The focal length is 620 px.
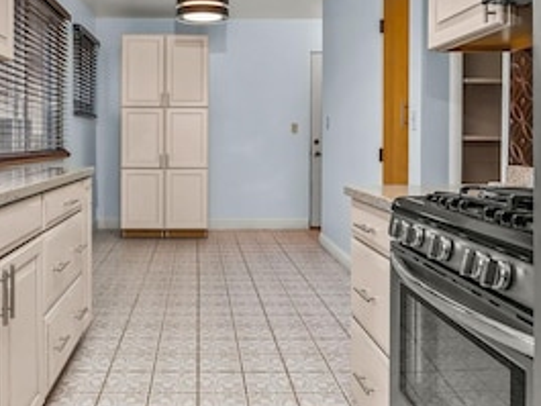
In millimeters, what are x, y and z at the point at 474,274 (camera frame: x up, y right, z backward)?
(-137, 403, -1306)

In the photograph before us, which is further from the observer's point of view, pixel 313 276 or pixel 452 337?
pixel 313 276

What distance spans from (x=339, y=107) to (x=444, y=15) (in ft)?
10.6

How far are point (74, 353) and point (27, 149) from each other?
1.82 m

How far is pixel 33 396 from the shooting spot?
2.12m

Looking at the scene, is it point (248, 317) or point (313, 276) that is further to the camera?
point (313, 276)

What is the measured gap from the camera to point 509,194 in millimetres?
1778

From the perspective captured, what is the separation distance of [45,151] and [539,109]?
14.3ft

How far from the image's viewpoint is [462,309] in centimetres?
136

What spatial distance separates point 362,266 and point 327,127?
3797 millimetres

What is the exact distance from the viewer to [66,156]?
17.2 feet

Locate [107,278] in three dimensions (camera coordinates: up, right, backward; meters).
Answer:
(-0.55, -1.23, -4.59)

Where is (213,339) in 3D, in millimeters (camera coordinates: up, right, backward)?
(-707, -313, -3316)

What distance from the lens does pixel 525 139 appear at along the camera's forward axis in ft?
8.25

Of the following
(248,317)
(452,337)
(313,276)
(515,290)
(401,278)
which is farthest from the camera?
(313,276)

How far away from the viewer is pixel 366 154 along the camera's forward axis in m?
4.78

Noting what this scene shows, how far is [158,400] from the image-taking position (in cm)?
254

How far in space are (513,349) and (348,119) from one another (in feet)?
13.8

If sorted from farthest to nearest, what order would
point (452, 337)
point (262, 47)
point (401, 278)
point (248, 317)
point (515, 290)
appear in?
point (262, 47) → point (248, 317) → point (401, 278) → point (452, 337) → point (515, 290)

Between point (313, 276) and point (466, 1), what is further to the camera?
point (313, 276)

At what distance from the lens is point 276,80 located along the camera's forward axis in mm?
7126

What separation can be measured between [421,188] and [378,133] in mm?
2127

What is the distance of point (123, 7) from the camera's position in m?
6.34
